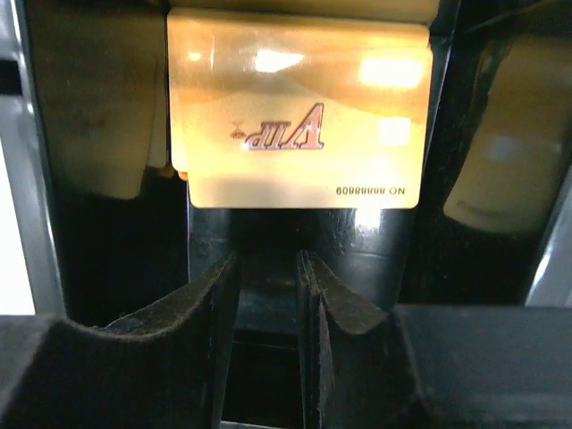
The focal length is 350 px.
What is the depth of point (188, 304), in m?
0.087
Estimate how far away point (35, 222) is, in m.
0.075
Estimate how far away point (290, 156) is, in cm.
12.5
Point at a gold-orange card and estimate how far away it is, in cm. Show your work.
Position in the image: (298, 112)
Endpoints: (171, 107), (426, 114)
Size in pixels = √((426 − 171)² + (114 − 107)²) = 255 px
Real size ≈ 8.7 cm
Depth = focal length × real size ÷ size in pixels = 350 × 8.7 ÷ 255 = 11.9 cm
